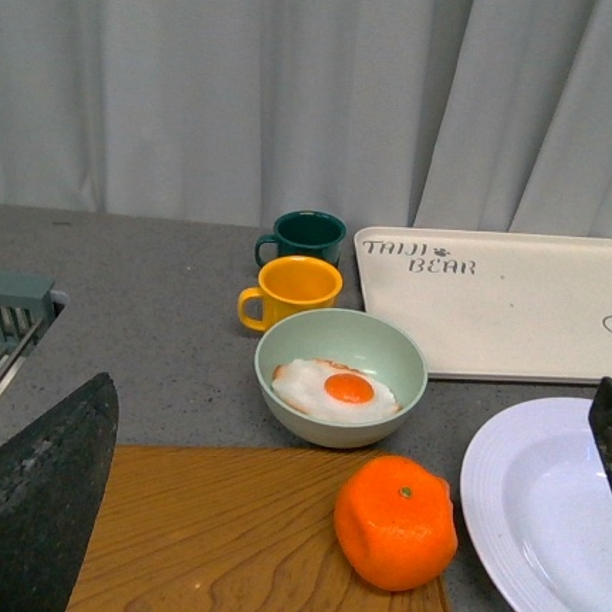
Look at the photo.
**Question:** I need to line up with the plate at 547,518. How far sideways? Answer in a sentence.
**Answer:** It comes to 16.6 cm right.

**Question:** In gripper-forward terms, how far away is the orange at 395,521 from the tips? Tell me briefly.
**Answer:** Looks like 13.2 cm.

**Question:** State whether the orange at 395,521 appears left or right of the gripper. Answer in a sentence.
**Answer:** Pretty sure it's right.

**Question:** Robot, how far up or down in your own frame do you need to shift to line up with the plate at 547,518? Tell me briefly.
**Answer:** Around 27.0 cm down, I think.

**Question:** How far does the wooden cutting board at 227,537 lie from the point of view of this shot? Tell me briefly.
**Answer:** Maybe 36.1 cm.

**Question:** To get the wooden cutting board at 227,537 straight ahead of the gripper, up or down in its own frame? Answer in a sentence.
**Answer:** You'd move down.

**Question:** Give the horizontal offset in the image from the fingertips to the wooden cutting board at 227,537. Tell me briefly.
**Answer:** Should be 5.4 cm left.

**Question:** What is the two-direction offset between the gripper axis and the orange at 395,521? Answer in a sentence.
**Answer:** You'd move 4.5 cm right and 20.5 cm down.

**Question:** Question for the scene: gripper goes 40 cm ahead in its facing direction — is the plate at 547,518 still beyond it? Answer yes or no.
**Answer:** No

